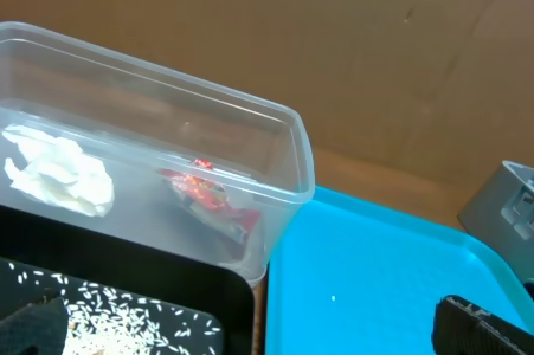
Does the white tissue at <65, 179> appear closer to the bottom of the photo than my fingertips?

No.

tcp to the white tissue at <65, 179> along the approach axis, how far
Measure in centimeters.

17.4 centimeters more.

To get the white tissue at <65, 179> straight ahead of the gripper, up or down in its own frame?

It's down.

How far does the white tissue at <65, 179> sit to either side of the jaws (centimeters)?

Estimate: 13.3 centimeters left.

